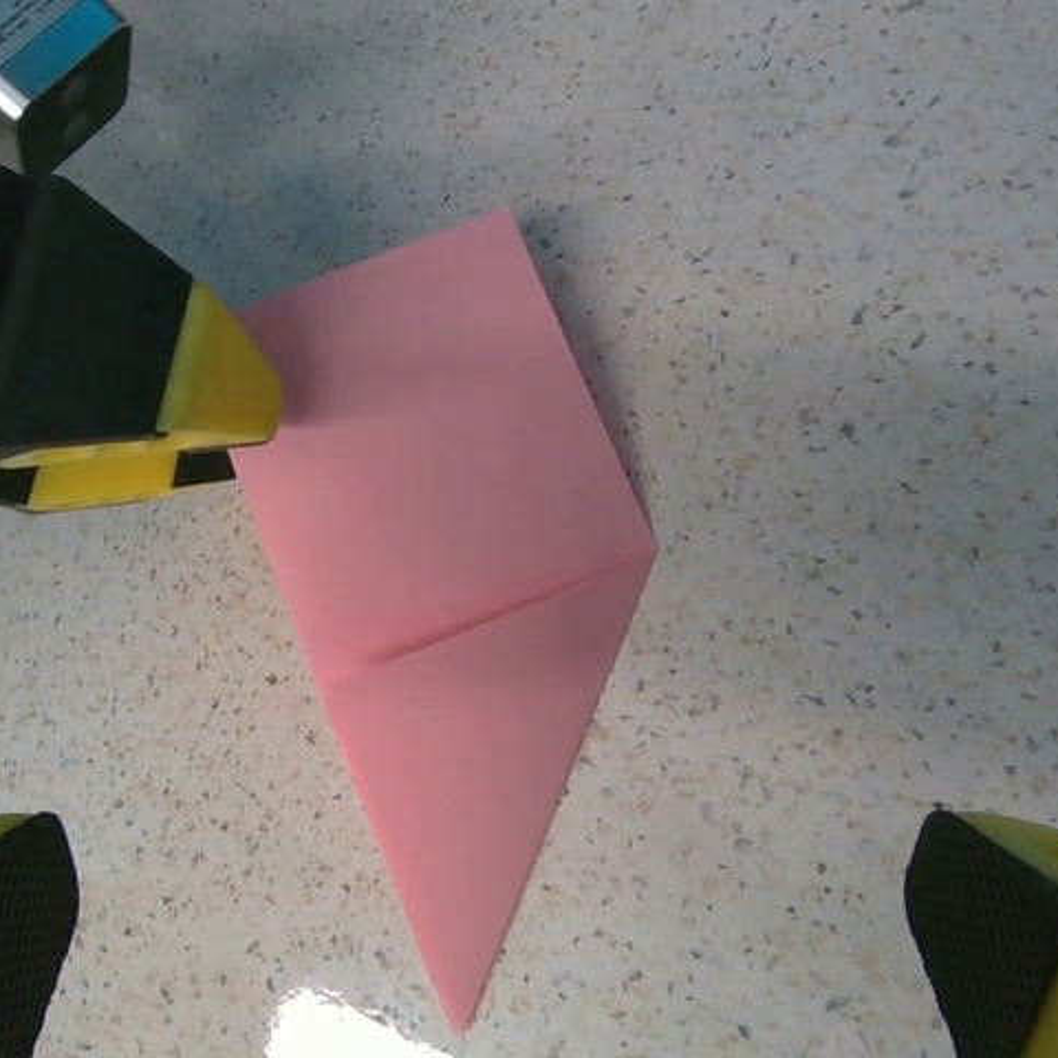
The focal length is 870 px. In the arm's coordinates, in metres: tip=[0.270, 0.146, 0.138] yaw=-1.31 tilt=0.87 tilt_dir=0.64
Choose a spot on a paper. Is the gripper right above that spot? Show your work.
Paper: pixel (457, 534)
Going straight down, the gripper lands at: (711, 841)
Offset right in the picture ≈ -0.056 m
Offset up in the picture ≈ 0.080 m
Picture right, in the arm's axes = (cos(yaw), sin(yaw)) = (cos(-1.31), sin(-1.31)) = (0.258, -0.966)
Picture up, in the arm's axes = (-sin(yaw), cos(yaw)) = (0.966, 0.258)
Move = offset right × picture right + offset up × picture up = -0.056 × (0.258, -0.966) + 0.080 × (0.966, 0.258) = (0.063, 0.075) m
Goal = tip + move = (0.270, 0.146) + (0.063, 0.075) = (0.333, 0.221) m
Distance to move = √(0.063² + 0.075²) = 0.098 m
Lined up (within 0.02 m)? 0.098 ≥ 0.02, so no
